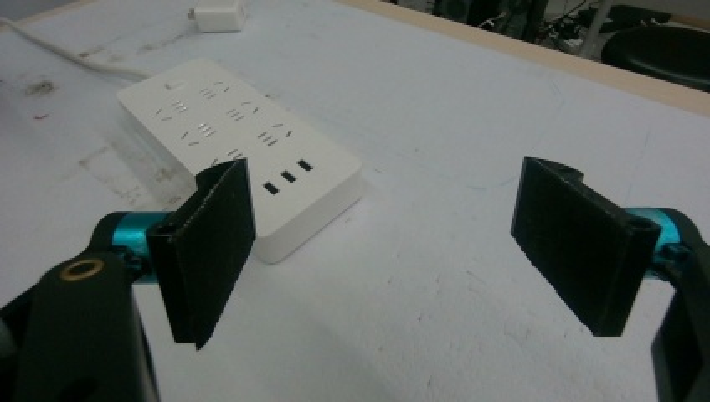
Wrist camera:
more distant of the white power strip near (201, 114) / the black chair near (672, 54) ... the black chair
